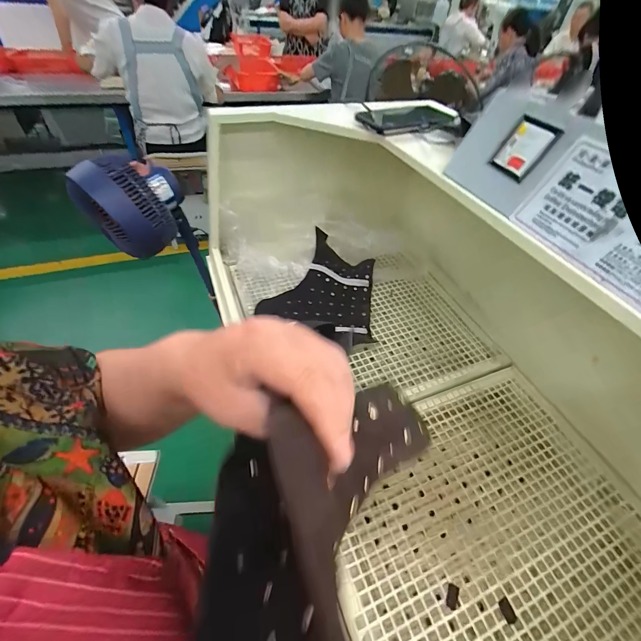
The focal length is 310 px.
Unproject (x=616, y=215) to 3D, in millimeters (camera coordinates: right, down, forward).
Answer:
(258, -92, 271)

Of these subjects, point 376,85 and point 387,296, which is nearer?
point 387,296

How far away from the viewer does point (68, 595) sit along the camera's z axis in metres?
0.15

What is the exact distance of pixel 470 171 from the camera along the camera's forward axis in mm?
397

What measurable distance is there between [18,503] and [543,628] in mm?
501

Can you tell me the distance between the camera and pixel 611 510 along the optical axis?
16.78 inches

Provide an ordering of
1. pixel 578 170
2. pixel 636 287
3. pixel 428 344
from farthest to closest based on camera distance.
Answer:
pixel 428 344, pixel 578 170, pixel 636 287

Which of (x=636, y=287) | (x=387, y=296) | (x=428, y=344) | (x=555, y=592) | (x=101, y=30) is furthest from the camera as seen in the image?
(x=101, y=30)

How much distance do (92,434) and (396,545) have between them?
14.28 inches

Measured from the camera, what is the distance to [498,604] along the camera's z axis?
35.2cm

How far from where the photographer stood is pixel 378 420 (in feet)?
0.83

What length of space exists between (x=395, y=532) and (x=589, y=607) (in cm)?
22.6

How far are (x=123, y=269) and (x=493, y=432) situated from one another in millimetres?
1918

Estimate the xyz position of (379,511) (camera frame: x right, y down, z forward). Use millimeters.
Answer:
(76, 246, 399)

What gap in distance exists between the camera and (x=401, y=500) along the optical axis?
16.13 inches

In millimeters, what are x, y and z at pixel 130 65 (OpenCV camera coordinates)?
(-739, -993, 1210)

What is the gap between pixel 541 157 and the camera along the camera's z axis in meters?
0.32

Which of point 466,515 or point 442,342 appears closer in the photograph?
point 466,515

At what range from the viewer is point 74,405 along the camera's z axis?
205 millimetres

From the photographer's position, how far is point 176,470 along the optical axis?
55.6 centimetres

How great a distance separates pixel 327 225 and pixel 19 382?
623 mm

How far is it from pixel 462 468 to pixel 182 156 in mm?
1682

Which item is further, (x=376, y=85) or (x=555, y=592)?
(x=376, y=85)
